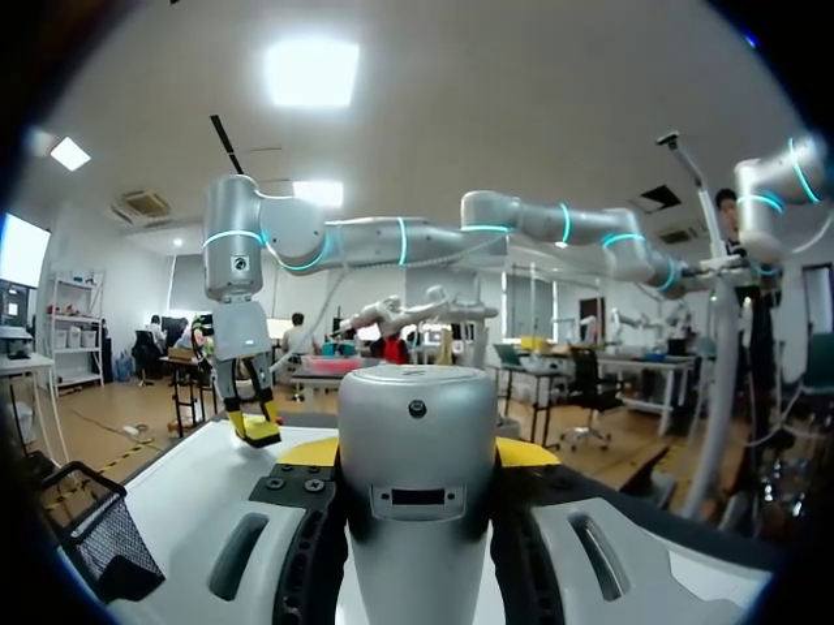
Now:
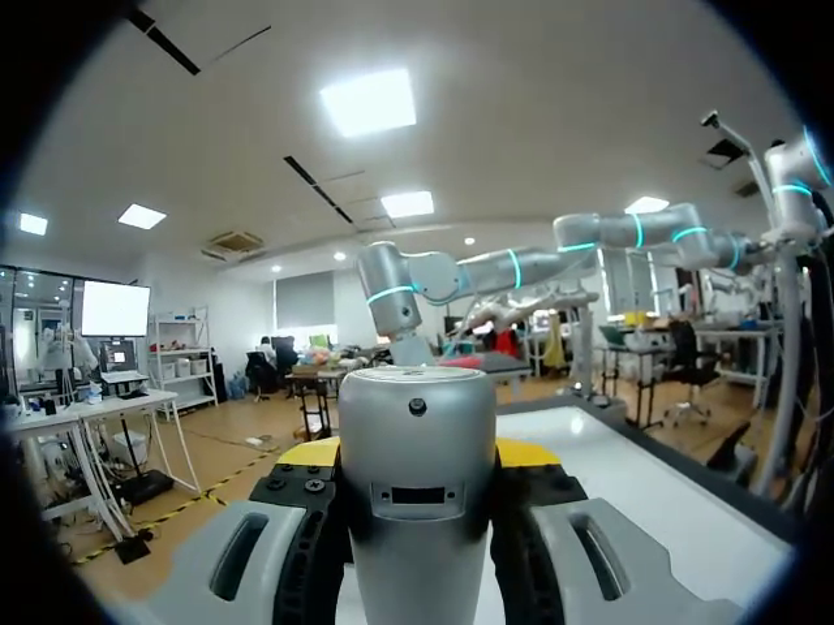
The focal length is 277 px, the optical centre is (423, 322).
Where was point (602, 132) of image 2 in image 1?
[537, 154]
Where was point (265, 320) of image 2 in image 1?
[159, 298]
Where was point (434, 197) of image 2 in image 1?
[348, 190]
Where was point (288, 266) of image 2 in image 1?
[190, 241]
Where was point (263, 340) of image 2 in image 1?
[154, 319]
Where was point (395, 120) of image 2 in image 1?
[329, 97]
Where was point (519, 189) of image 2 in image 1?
[434, 198]
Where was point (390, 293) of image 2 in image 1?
[228, 236]
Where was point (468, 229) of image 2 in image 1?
hidden
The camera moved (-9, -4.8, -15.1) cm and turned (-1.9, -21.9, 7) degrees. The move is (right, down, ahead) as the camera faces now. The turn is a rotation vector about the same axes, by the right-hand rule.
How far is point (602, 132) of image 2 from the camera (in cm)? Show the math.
Match in image 1: (537, 154)
Lens distortion: too large to triangulate
Depth by eye ≈ 167.4 cm
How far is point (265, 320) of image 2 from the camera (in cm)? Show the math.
Match in image 1: (159, 298)
Lens distortion: too large to triangulate
Depth by eye ≈ 528.5 cm
